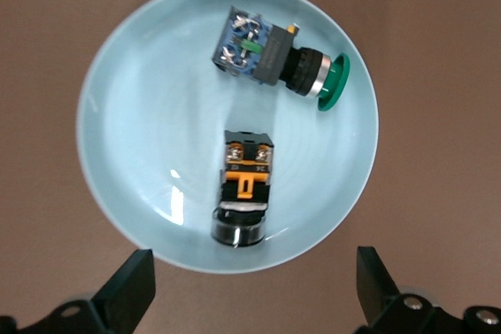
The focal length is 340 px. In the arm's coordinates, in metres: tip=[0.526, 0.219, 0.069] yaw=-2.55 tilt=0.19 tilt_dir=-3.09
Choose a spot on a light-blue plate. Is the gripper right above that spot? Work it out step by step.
Light-blue plate: at (157, 108)
Where the gripper would land: (250, 216)
Error right in the image ≈ -0.054 m
Error up in the image ≈ 0.064 m
Image right, in the arm's axes = (cos(yaw), sin(yaw)) = (cos(-2.55), sin(-2.55)) = (-0.830, -0.558)
Image up, in the arm's axes = (-sin(yaw), cos(yaw)) = (0.558, -0.830)
Move = error right × image right + error up × image up = -0.054 × (-0.830, -0.558) + 0.064 × (0.558, -0.830) = (0.081, -0.023) m
Target = tip + move = (0.526, 0.219) + (0.081, -0.023) = (0.607, 0.196) m
Length of the move = √(0.081² + (-0.023)²) = 0.084 m
Lined up (within 0.02 m)? 0.084 ≥ 0.02, so no
